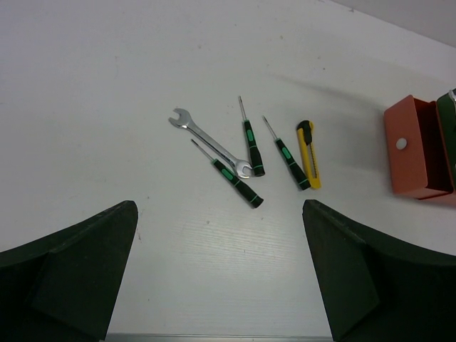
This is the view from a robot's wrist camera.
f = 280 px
If this image were projected onto a thin screen and watched from behind the screen, would the wrench at [184, 121] appear to the left or right of the yellow utility knife at [304, 128]? Answer: Right.
If the yellow utility knife at [304, 128] slid a bit leftward in the camera's view, would the room between it and the gripper become smaller or larger? Answer: Smaller.
Seen from the camera, to align the gripper with the wrench at [184, 121], should I move the wrench at [184, 121] left or right? Answer: Right.
